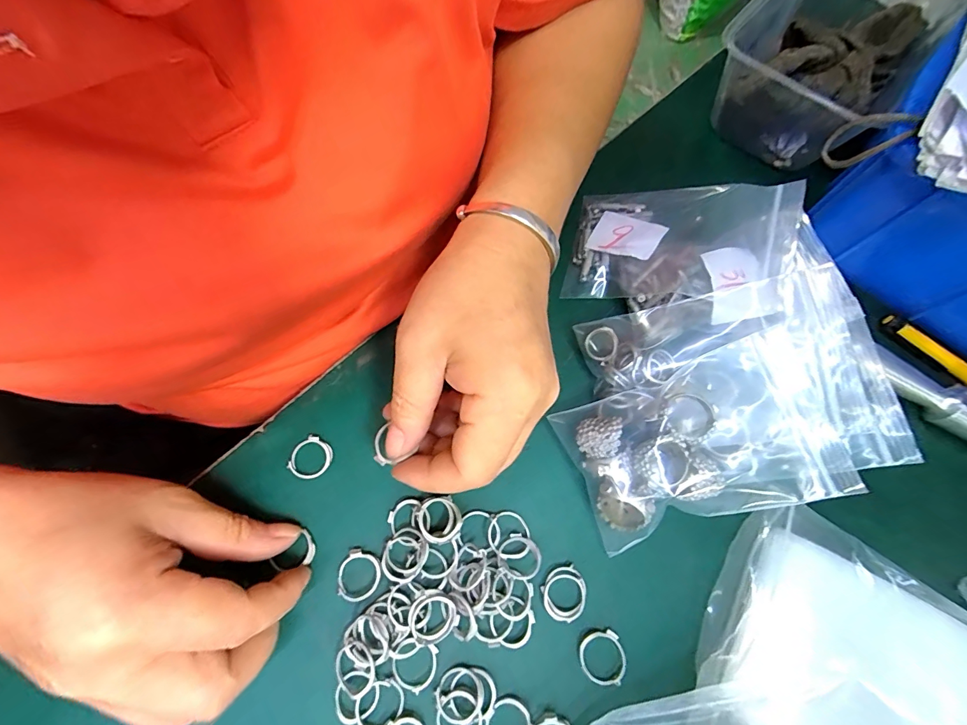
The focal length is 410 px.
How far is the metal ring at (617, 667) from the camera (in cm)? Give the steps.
Edges: (603, 629), (603, 686)
Real size: about 2.7 cm
Apparent size = 686 - 629 = 57 px
Depth = focal length * real size / apparent size = 410 * 2.7 / 57 = 19.4 cm
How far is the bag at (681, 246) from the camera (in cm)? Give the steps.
Edges: (571, 254), (796, 236)
Real size: about 13.3 cm
Apparent size = sqrt((796 - 571)^2 + (254 - 236)^2) = 226 px
Depth = focal length * real size / apparent size = 410 * 13.3 / 226 = 24.1 cm
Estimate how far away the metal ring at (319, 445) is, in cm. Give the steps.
Edges: (293, 475), (327, 442)
Real size: about 2.5 cm
Apparent size = sqrt((327 - 293)^2 + (475 - 442)^2) = 47 px
Depth = focal length * real size / apparent size = 410 * 2.5 / 47 = 21.8 cm
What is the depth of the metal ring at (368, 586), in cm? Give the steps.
Edges: (359, 548), (359, 602)
Real size: about 2.7 cm
Apparent size = 602 - 548 = 54 px
Depth = focal length * real size / apparent size = 410 * 2.7 / 54 = 20.5 cm
